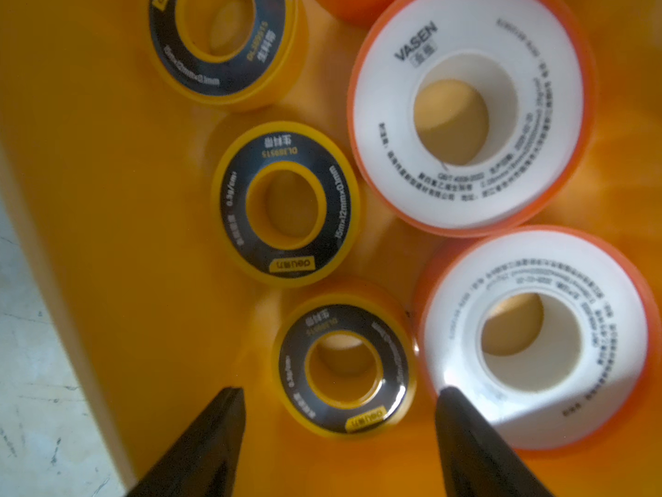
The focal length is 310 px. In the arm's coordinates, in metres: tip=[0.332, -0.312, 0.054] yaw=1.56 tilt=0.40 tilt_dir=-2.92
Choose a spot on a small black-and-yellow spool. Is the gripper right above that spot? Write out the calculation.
Small black-and-yellow spool: pixel (280, 148)
Spot straight below the gripper: (353, 355)
Gap right in the picture ~ -0.023 m
Gap up in the picture ~ 0.074 m
Picture right, in the arm's axes = (cos(yaw), sin(yaw)) = (cos(1.56), sin(1.56)) = (0.011, 1.000)
Picture up, in the arm's axes = (-sin(yaw), cos(yaw)) = (-1.000, 0.011)
Move = gap right * picture right + gap up * picture up = -0.023 * (0.011, 1.000) + 0.074 * (-1.000, 0.011) = (-0.074, -0.022) m
New position = tip + move = (0.332, -0.312) + (-0.074, -0.022) = (0.258, -0.334) m
Distance to move = sqrt((-0.074)**2 + (-0.022)**2) = 0.077 m
Lined up (within 0.02 m)? 0.077 >= 0.02, so no
